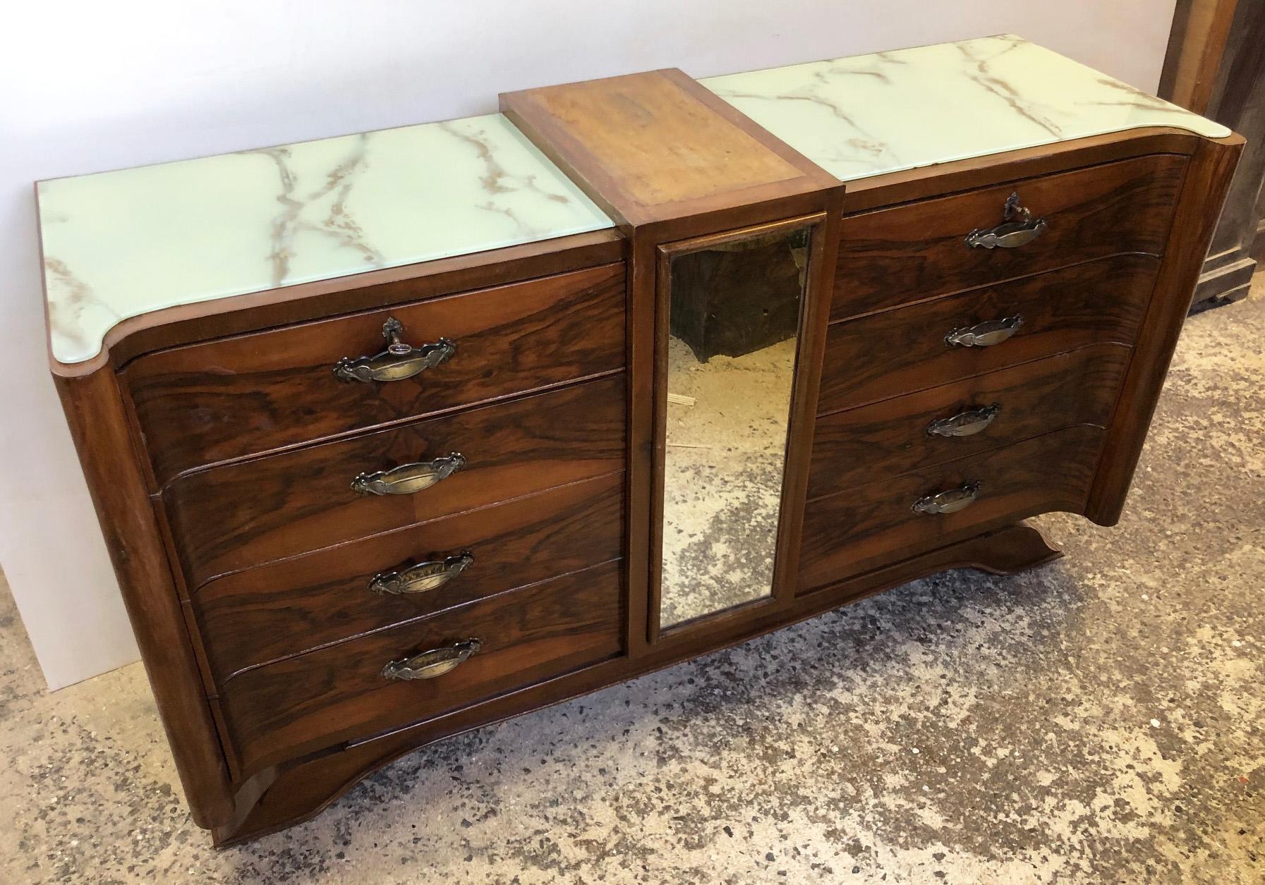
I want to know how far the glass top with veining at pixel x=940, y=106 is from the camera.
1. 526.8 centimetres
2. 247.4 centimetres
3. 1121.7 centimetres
2. 247.4 centimetres
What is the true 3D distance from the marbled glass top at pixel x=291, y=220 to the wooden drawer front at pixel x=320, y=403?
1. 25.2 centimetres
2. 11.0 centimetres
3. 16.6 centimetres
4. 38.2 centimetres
1. 25.2 centimetres
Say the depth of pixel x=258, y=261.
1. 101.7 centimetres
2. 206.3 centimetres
2. 206.3 centimetres
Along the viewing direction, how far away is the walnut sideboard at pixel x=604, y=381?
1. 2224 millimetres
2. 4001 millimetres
1. 2224 millimetres
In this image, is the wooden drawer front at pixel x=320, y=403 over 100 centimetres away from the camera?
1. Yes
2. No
1. Yes
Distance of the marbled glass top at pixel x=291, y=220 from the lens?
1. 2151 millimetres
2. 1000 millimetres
1. 2151 millimetres
